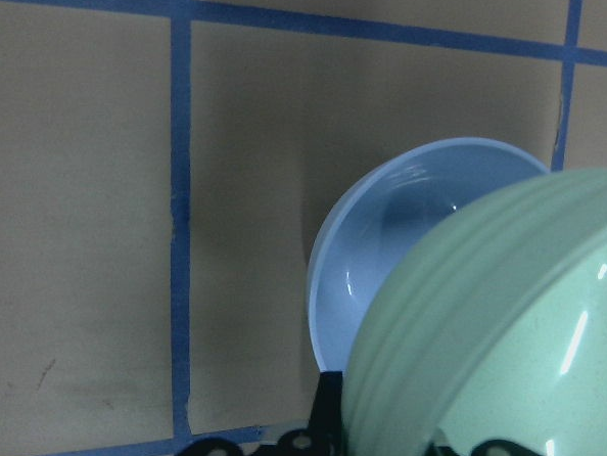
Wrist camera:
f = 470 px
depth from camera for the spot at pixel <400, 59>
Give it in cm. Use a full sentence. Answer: In camera coordinates, the spot at pixel <400, 59> has a depth of 27.1 centimeters.
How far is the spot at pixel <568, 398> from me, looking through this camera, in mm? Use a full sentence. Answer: The spot at pixel <568, 398> is at a depth of 164 millimeters.
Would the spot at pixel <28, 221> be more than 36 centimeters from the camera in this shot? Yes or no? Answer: No
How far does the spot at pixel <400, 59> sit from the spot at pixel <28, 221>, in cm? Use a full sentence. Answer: The spot at pixel <28, 221> and the spot at pixel <400, 59> sit about 21.6 centimeters from each other.
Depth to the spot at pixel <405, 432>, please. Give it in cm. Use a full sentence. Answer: The spot at pixel <405, 432> lies at roughly 9.7 centimeters from the camera.
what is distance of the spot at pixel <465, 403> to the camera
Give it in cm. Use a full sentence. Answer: The camera sees the spot at pixel <465, 403> at a depth of 16.1 centimeters.
